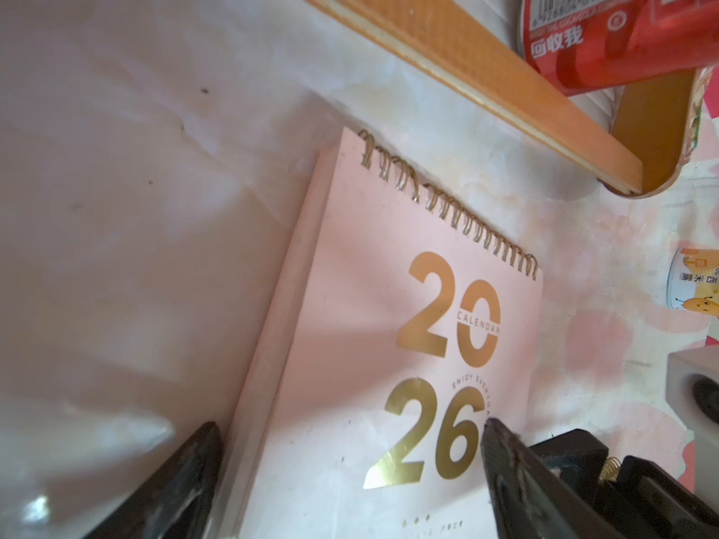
Camera-to-surface at (661,354) range, in cm?
41.5 cm.
Camera-to-surface at (565,257) range, in cm?
The camera is 22.1 cm from the surface at (565,257).
When you look at this picture and think about how far things are from the camera, which would you say is nearer, the surface at (109,519) or the surface at (346,421)?
The surface at (109,519) is nearer.
Give the depth of the surface at (75,333) relative to the camera. Give it in cm.
Depth: 7.4 cm.
